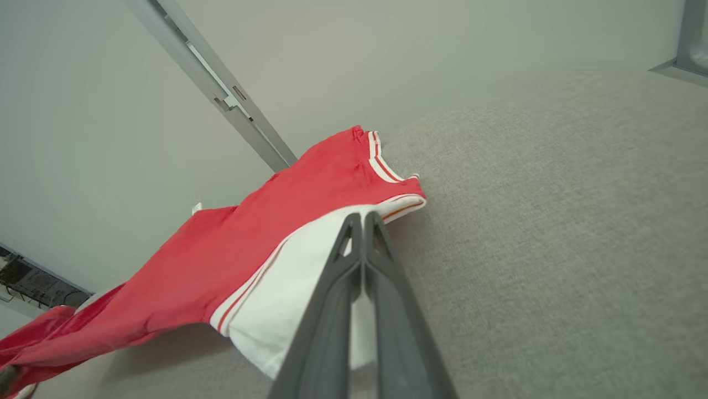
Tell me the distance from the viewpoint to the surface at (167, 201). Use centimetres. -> Around 77.1 cm.
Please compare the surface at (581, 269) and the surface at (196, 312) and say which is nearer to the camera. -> The surface at (581, 269).
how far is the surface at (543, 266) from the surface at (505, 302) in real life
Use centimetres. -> Around 3.2 cm.
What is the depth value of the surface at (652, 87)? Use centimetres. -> Around 21.9 cm.
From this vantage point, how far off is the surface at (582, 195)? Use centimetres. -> Around 17.9 cm.
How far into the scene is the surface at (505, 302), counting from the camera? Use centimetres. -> Around 15.7 cm.
